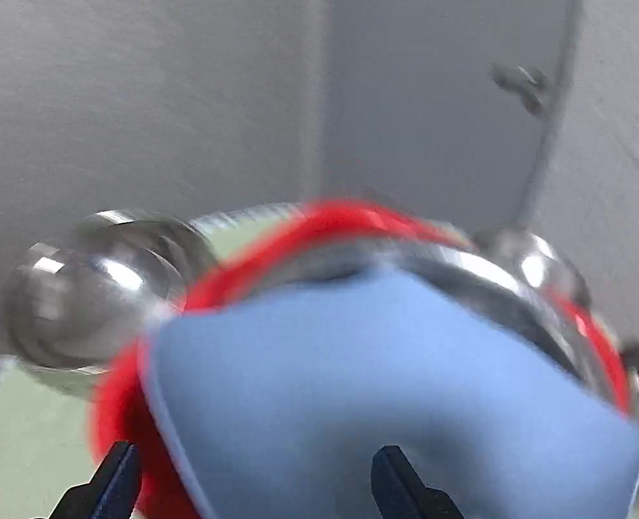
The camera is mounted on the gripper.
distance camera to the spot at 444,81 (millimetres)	1138
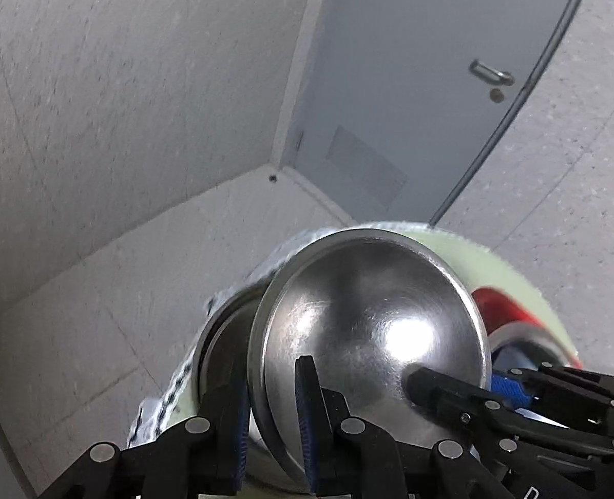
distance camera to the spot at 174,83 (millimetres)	970
